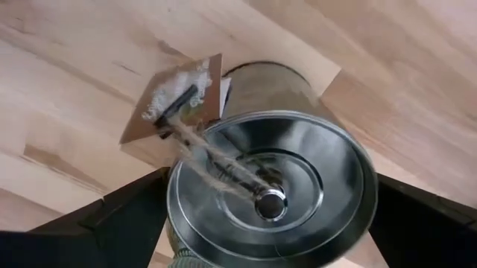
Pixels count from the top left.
The camera sees the silvery tin cup holder @ (272, 182) at a depth of 8.3 cm.
